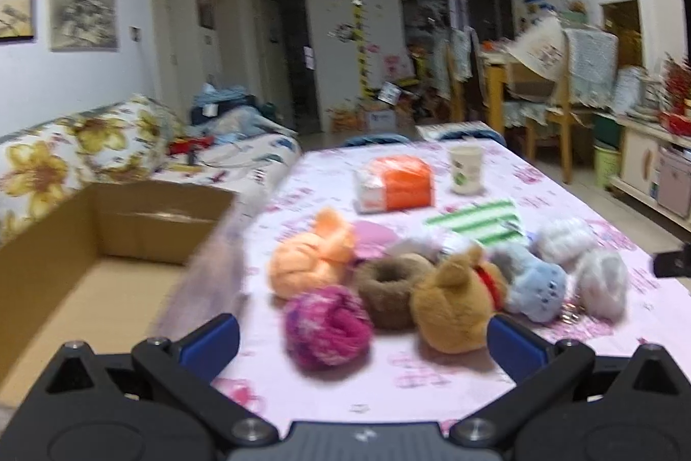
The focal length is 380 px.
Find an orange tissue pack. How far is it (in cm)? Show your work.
Location: (391, 182)
Edge pixels: (356, 188), (432, 178)
Span in the image = sqrt((432 - 356)**2 + (188 - 178)**2) = 77 px
Physical span ~ 11.9 cm
Depth = focal length * physical span / span in the image = 380 * 11.9 / 77 = 58.7 cm
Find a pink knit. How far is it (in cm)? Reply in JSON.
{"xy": [329, 330], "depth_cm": 27.8}
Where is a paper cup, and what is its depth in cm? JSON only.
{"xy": [464, 154], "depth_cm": 60.9}
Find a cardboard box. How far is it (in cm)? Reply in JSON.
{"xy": [93, 272], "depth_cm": 35.4}
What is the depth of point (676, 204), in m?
1.114
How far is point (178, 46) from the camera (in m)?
2.553
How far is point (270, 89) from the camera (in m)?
4.205
